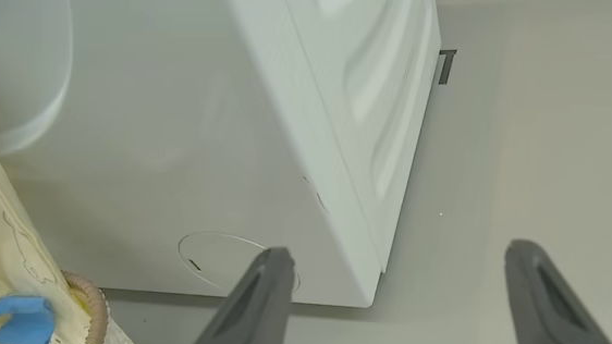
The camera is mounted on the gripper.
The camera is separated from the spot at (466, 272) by 51 cm.
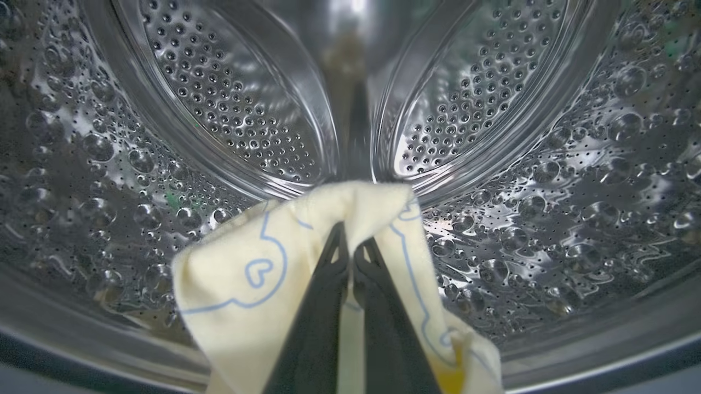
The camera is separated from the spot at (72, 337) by 10 cm.
